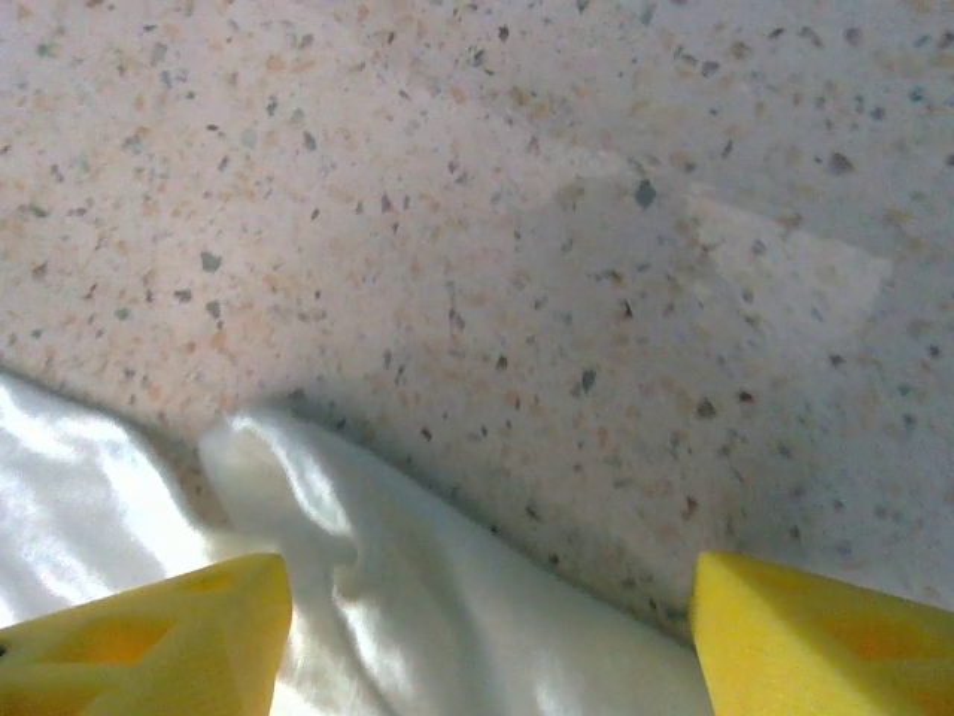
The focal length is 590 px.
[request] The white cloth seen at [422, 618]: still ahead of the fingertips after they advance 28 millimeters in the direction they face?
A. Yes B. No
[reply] B
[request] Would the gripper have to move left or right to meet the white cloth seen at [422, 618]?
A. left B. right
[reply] A
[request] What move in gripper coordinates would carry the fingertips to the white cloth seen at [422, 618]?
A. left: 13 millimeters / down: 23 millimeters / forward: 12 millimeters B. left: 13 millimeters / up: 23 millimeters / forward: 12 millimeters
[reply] A
